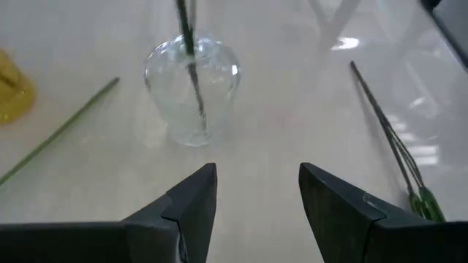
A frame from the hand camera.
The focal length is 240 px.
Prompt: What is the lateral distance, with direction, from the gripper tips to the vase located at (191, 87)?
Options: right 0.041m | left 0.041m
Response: left 0.041m

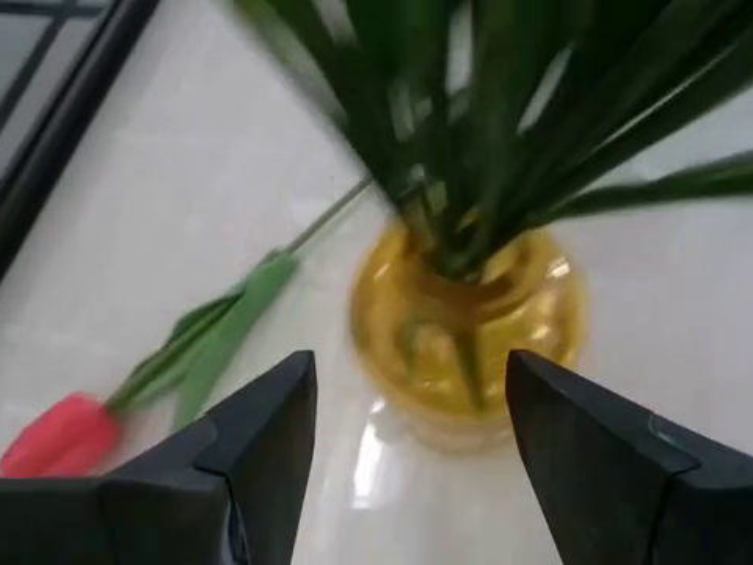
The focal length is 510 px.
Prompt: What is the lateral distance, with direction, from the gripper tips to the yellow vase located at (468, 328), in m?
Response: right 0.014m

